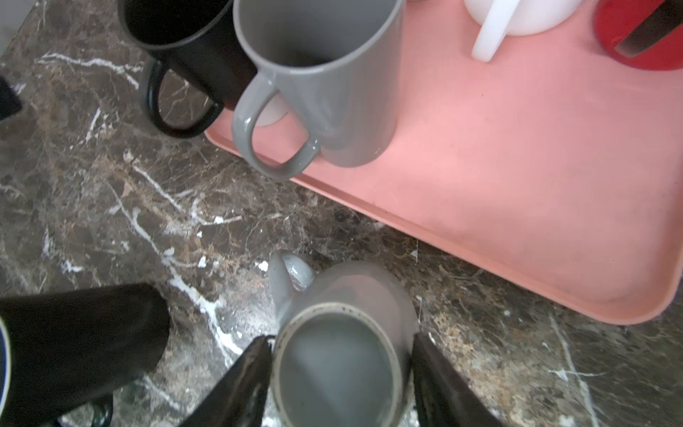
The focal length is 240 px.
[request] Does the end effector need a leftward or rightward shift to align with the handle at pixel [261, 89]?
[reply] Pretty sure it's left.
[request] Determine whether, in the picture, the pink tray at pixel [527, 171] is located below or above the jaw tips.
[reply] The pink tray at pixel [527, 171] appears above the jaw tips in the picture.
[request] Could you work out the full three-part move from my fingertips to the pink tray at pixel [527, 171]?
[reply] The pink tray at pixel [527, 171] is 14.3 cm to the right, 3.1 cm up and 11.1 cm forward.
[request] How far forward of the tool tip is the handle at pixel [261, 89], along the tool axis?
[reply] Roughly 6.6 cm ahead of the tips.
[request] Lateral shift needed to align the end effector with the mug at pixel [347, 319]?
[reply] 0.3 cm to the right, more or less.
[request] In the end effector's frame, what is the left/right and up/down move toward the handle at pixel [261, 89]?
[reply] Aligning the claw with the handle at pixel [261, 89] in gripper coordinates takes 3.6 cm to the left and 8.5 cm up.
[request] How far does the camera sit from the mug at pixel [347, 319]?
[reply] It's roughly 9.3 cm from the lens.
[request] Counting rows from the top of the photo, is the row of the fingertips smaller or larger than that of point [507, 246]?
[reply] The row number is larger for the fingertips.
